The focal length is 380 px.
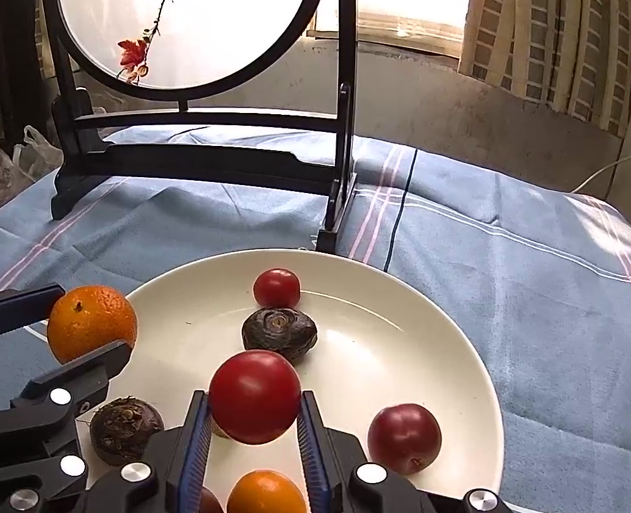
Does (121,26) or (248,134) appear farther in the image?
(248,134)

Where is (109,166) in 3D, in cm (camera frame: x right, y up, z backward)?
(-25.4, 12.2, -41.6)

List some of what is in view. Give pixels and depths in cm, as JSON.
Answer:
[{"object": "blue striped cloth", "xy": [558, 319], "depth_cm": 29.1}, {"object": "dark red plum", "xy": [405, 438], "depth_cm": 16.6}, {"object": "small red tomato", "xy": [277, 287], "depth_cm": 25.2}]

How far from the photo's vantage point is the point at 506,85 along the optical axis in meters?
0.695

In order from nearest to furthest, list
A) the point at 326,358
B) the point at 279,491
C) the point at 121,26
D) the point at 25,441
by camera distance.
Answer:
1. the point at 25,441
2. the point at 279,491
3. the point at 326,358
4. the point at 121,26

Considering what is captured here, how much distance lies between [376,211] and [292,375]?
1.047ft

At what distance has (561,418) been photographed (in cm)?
21.3

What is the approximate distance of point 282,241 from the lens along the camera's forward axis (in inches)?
14.09

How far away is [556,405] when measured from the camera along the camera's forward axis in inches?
8.69

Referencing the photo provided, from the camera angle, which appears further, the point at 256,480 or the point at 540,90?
the point at 540,90

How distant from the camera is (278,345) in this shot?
0.218 m

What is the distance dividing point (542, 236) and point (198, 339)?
0.401 meters

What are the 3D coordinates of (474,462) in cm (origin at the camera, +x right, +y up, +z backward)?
(9.0, -10.4, -16.7)

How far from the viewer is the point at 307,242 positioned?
361 millimetres

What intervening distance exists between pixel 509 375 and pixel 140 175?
1.413 ft

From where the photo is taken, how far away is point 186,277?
10.12 inches

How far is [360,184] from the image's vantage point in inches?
18.12

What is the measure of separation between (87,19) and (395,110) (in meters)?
0.822
